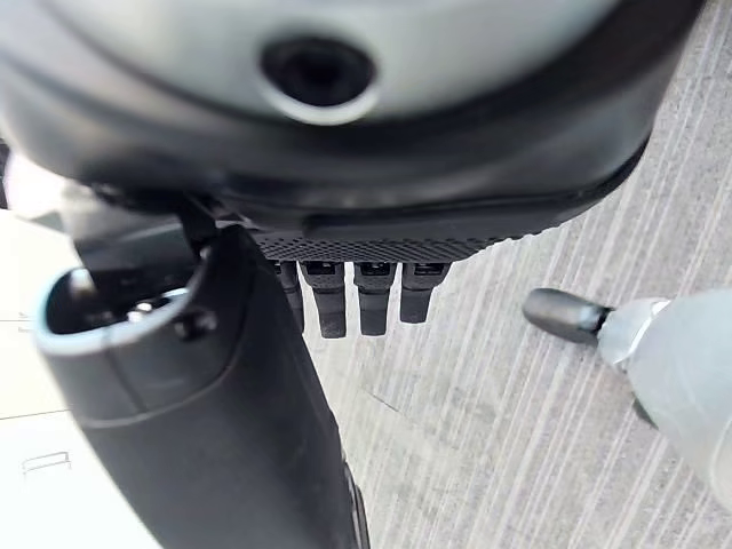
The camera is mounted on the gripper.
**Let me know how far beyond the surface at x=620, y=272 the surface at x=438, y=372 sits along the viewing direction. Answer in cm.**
19.8 cm

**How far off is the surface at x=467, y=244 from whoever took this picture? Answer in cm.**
8.9 cm

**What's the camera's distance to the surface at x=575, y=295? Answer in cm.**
50.5 cm

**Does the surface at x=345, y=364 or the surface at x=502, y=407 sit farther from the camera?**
the surface at x=345, y=364

